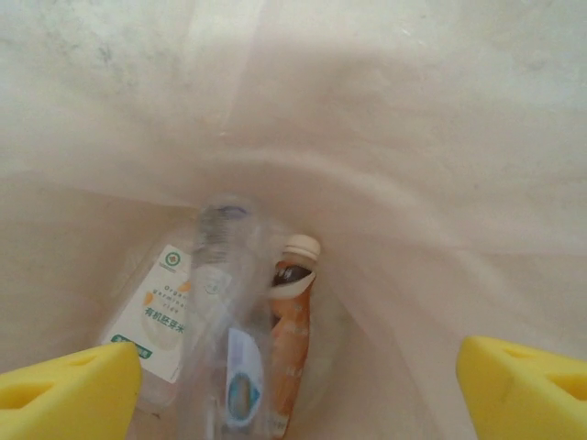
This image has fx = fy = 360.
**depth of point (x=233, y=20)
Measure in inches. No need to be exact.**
6 in.

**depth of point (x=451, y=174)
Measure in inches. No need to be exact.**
6 in.

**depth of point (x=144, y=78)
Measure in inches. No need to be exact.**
7 in.

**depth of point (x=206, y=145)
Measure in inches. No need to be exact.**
9 in.

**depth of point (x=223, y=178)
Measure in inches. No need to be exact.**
11 in.

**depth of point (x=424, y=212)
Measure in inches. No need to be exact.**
7 in.

